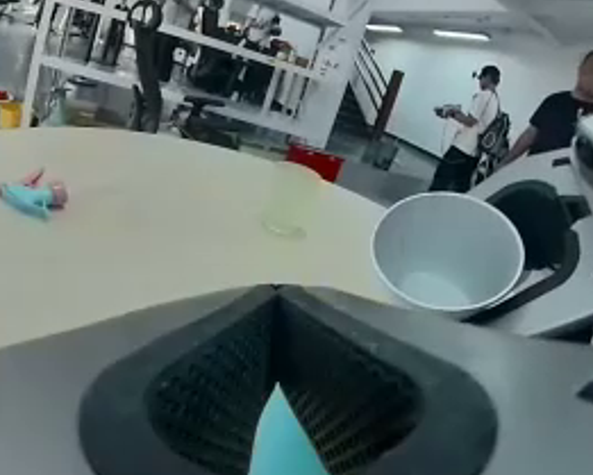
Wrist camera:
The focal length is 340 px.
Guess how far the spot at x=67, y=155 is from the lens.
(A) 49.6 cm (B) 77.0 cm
(A)
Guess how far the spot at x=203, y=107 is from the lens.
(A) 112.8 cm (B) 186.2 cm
(B)
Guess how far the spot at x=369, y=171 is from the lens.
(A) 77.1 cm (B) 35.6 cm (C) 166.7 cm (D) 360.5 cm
(D)
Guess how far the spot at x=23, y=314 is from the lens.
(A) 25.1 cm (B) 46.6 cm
(A)
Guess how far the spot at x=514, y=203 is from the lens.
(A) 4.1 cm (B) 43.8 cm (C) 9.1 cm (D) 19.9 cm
(D)
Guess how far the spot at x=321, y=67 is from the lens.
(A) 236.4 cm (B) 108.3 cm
(A)
